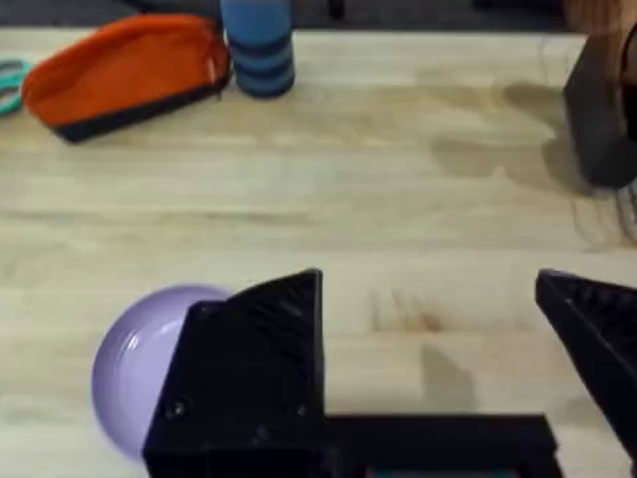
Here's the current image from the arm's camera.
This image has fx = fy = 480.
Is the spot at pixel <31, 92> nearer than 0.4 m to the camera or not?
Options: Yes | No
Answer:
No
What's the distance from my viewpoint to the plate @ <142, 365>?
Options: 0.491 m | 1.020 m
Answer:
0.491 m
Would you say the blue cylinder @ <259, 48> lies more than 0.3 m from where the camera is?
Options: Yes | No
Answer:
Yes
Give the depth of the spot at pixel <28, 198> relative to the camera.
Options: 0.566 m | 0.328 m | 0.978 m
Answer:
0.566 m
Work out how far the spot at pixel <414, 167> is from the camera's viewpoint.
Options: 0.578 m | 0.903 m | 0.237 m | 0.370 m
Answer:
0.578 m
